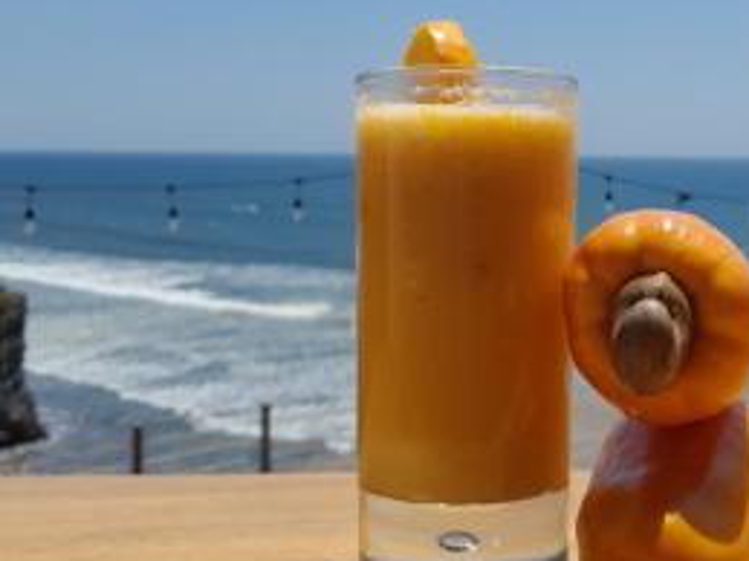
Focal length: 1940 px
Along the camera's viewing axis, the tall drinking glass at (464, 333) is 552 millimetres out.
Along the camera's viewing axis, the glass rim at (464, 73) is 560 millimetres out.
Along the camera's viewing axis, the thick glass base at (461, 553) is 547 millimetres out.
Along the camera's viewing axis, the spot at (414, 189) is 559 millimetres out.
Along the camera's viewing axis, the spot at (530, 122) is 566 millimetres out.
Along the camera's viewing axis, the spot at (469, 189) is 555 millimetres out.
